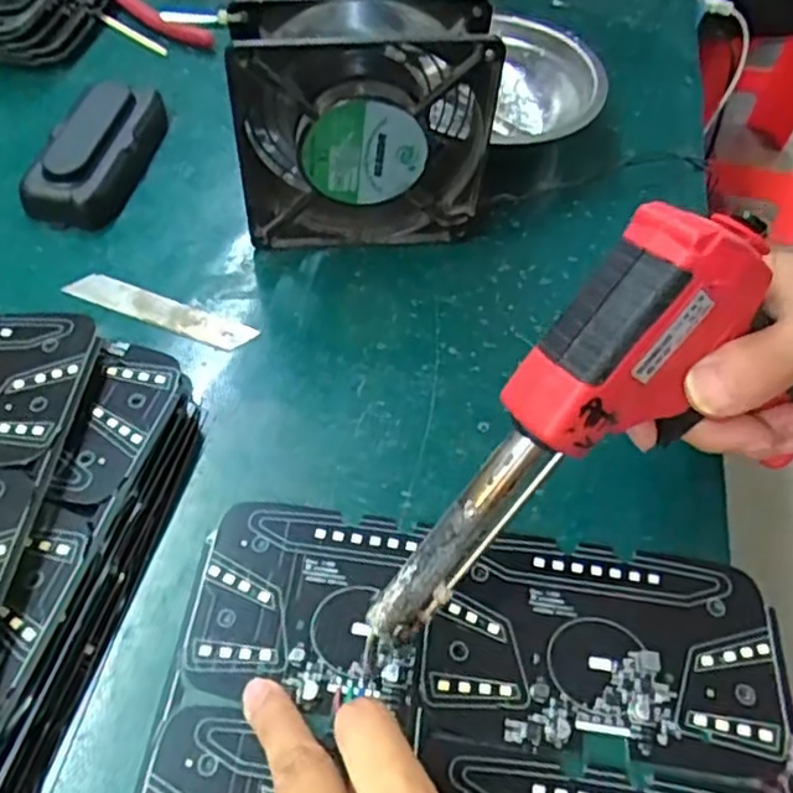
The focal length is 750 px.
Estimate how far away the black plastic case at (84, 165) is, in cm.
42.6
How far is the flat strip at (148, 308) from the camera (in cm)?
37.4
